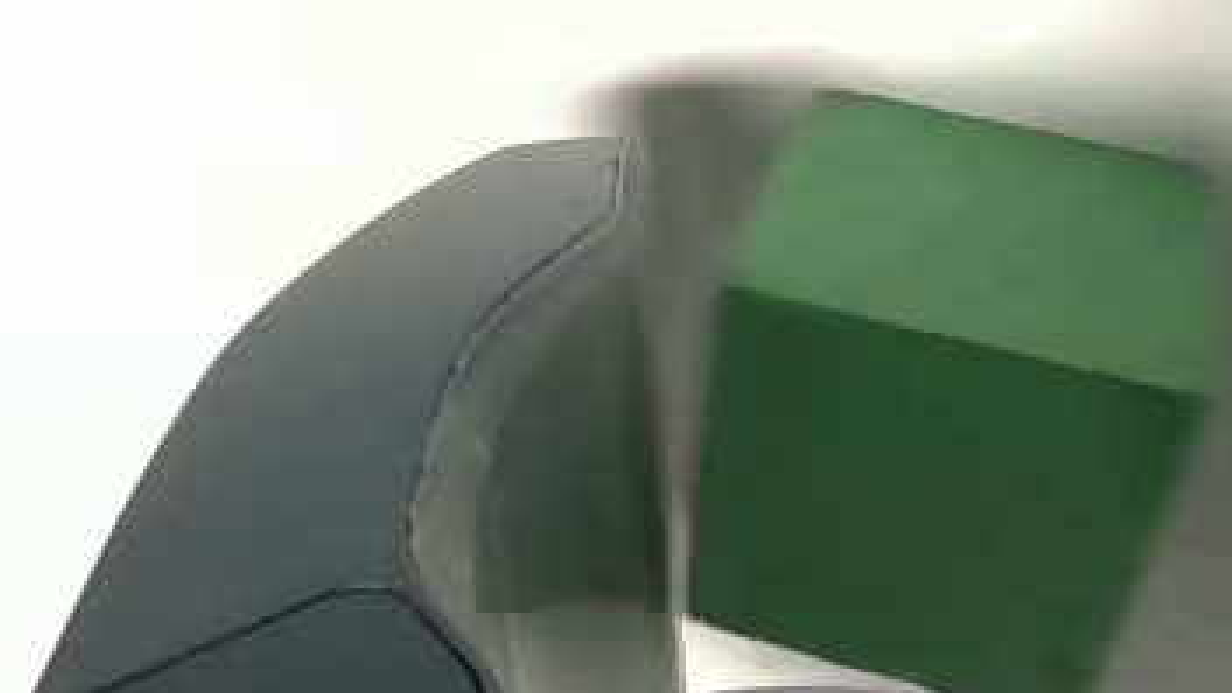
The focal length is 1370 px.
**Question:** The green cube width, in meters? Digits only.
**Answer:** 0.038

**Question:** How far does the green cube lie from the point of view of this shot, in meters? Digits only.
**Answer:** 0.108

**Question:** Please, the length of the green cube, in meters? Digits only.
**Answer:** 0.053

